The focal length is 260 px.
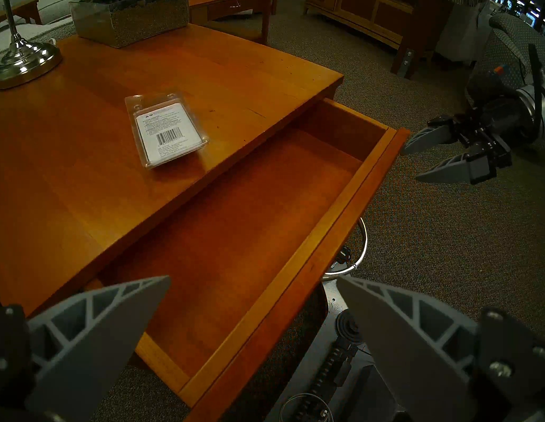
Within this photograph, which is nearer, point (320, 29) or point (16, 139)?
point (16, 139)

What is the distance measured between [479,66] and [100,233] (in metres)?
2.454

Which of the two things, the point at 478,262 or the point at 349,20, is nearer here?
the point at 478,262

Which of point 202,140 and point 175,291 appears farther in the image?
point 175,291

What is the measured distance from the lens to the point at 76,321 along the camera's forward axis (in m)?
0.066

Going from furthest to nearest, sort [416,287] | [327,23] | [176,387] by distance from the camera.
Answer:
[327,23]
[416,287]
[176,387]

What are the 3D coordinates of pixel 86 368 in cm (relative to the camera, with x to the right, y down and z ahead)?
(-5.0, 4.3, 5.8)

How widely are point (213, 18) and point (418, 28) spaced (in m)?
1.571

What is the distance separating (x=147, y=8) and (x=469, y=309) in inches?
51.61

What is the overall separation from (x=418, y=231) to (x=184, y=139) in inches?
41.89

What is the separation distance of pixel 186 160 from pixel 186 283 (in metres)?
0.142

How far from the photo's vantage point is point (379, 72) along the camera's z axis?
1.998m

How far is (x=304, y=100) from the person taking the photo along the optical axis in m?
0.376

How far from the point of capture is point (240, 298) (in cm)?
28.8

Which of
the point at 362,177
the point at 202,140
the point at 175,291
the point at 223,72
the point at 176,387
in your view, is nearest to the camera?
the point at 176,387

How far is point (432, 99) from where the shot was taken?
1.848 meters

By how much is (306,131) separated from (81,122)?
0.375m

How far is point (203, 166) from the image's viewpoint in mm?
267

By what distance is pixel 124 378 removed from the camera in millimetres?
605

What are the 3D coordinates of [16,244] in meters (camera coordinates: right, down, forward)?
(-0.227, 0.030, 0.182)

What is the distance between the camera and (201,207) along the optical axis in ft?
1.175

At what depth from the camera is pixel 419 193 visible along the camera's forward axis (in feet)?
3.892

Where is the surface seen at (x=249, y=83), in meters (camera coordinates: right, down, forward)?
(-0.034, -0.201, 0.390)
